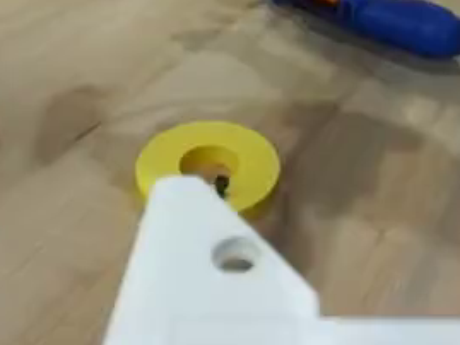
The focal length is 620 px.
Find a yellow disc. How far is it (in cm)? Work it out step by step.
Location: (211, 149)
Edges: (140, 155), (277, 175)
Apparent size = sqrt((277 - 140)**2 + (175 - 155)**2) = 138 px
Real size ~ 8.7 cm
Depth = focal length * real size / apparent size = 620 * 8.7 / 138 = 39.1 cm
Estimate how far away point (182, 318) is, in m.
0.113
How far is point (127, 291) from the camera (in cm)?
12.0
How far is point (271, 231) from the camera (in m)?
0.369
